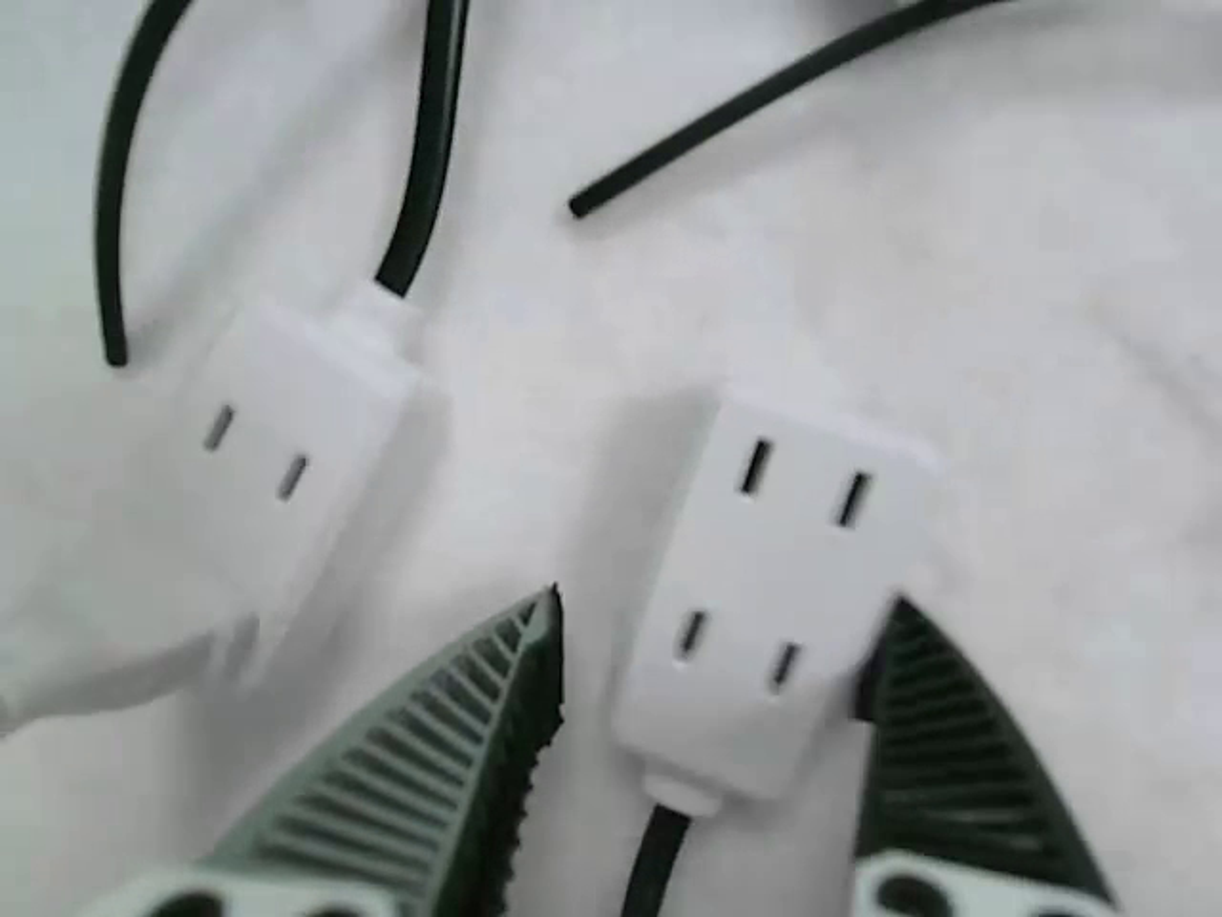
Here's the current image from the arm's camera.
width check, the white plug at pixel 799,526 vs 0.01 m: is it wider
Return a boolean.
true

How long is the white plug at pixel 799,526 from one end to the other?
0.059 m

Tell me how far into the scene the white plug at pixel 799,526 sits, measured from the camera.
0.114 m

